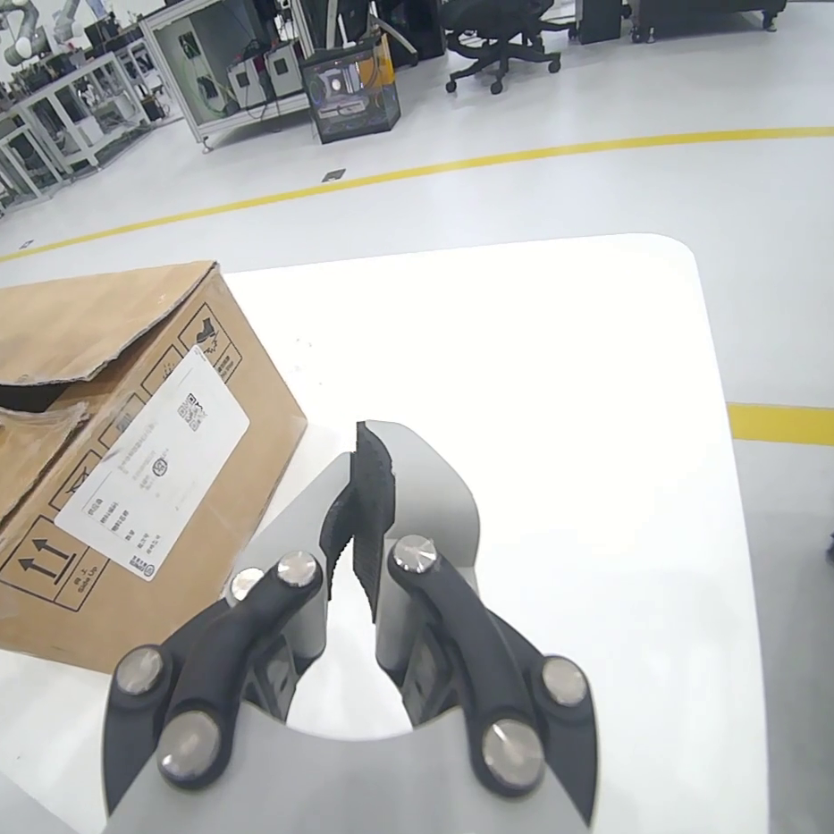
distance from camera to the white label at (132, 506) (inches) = 9.6
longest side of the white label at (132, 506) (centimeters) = 12.5
